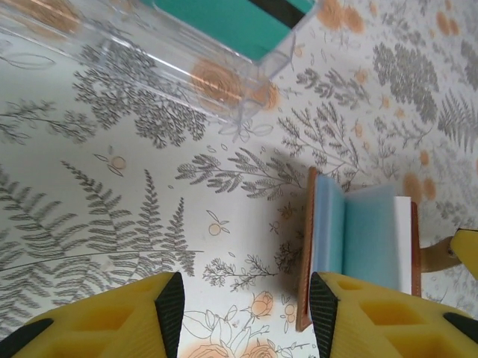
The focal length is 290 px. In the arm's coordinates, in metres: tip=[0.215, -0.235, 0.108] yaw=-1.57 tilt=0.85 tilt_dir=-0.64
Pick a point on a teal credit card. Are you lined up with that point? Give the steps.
Teal credit card: at (225, 18)
Where the gripper would land if lowered vertically: (156, 264)
Gap right in the picture ≈ 0.018 m
Gap up in the picture ≈ 0.140 m
Picture right, in the arm's axes = (cos(yaw), sin(yaw)) = (cos(-1.57), sin(-1.57)) = (0.001, -1.000)
Picture up, in the arm's axes = (-sin(yaw), cos(yaw)) = (1.000, 0.001)
Move = gap right · picture right + gap up · picture up = 0.018 · (0.001, -1.000) + 0.140 · (1.000, 0.001) = (0.140, -0.018) m
Goal = tip + move = (0.215, -0.235) + (0.140, -0.018) = (0.355, -0.253) m
Distance to move = √(0.140² + (-0.018)²) = 0.141 m
Lined up (within 0.02 m)? 0.141 ≥ 0.02, so no
